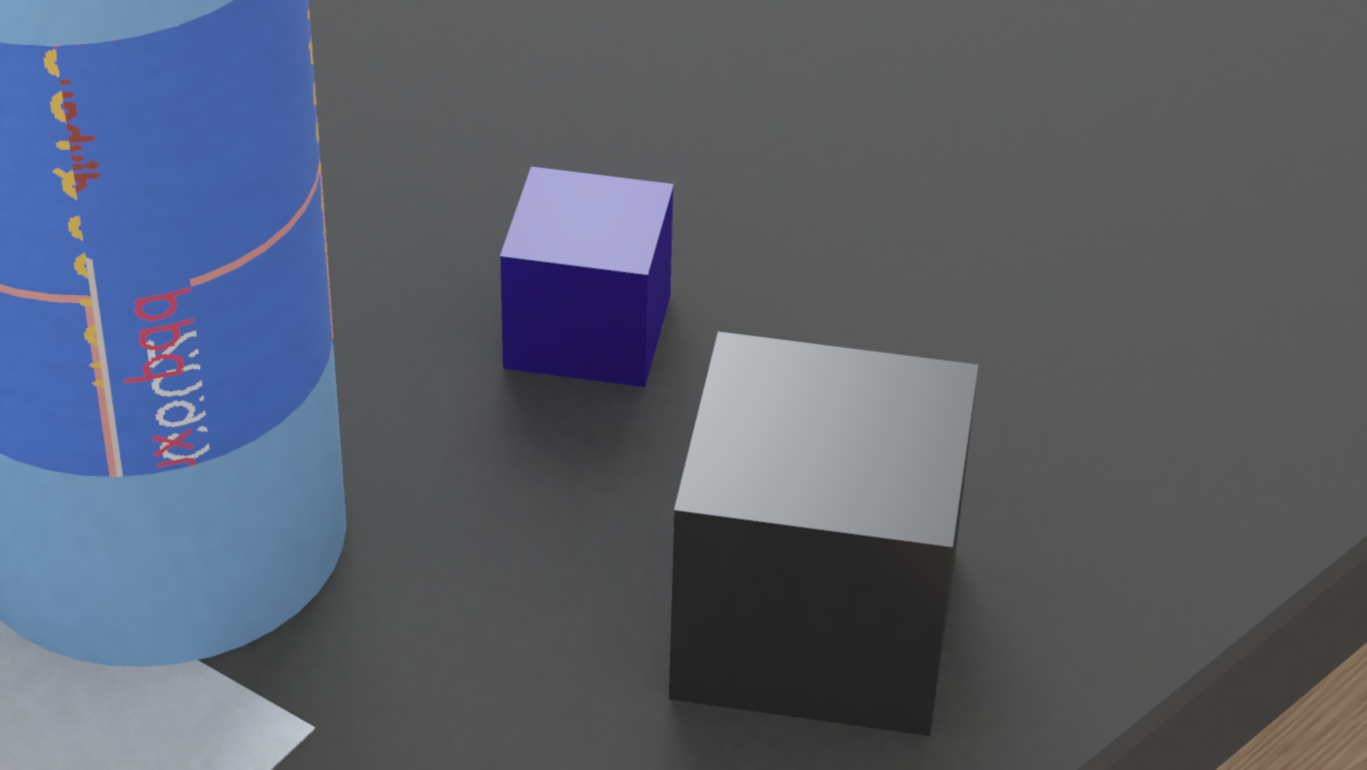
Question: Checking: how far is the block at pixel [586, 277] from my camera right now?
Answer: 48.6 centimetres

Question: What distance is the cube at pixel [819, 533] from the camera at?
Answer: 41.8 centimetres

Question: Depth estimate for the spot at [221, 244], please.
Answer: 40.2 centimetres

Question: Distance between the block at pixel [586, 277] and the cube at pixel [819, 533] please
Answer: 8.6 centimetres

